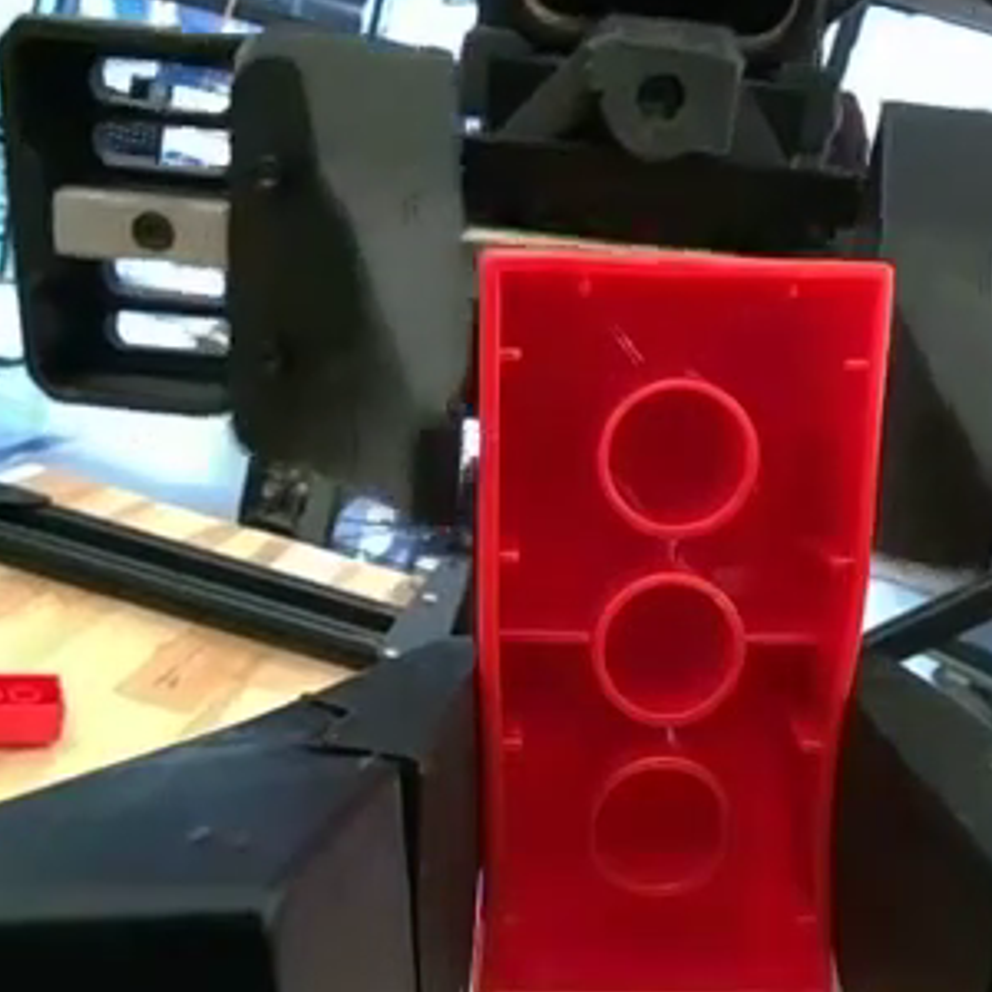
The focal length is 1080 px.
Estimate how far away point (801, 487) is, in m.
0.09
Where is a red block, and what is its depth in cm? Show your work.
Pixel: (682, 368)
Opposite edges: (476, 626), (856, 632)
Apparent span = √((856 − 476)² + (632 − 626)²) = 380 px
Actual span ≈ 3.3 cm
Depth = focal length × actual span / apparent span = 1080 × 3.3 / 380 = 9.4 cm
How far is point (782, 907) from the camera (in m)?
0.10
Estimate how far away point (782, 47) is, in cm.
17.2
